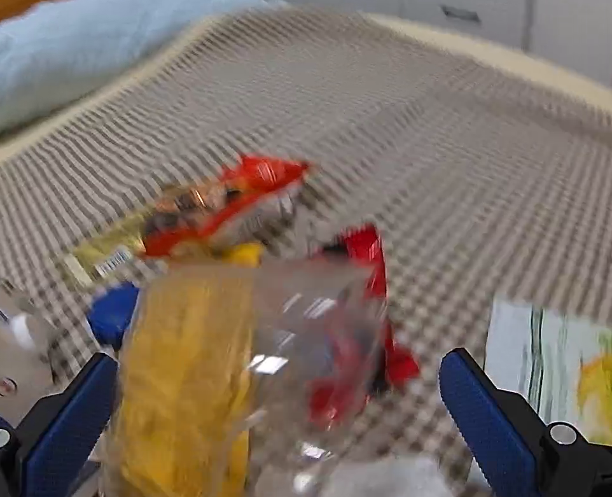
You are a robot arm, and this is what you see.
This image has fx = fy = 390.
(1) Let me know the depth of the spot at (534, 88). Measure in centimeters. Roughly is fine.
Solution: About 47cm
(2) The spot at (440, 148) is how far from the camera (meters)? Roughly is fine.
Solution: About 0.38m
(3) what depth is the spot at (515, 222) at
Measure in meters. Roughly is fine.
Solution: About 0.30m
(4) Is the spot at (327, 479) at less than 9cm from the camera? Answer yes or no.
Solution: No
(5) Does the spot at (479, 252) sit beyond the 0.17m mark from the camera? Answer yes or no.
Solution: Yes
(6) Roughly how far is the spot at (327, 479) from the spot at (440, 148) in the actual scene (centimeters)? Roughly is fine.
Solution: About 33cm
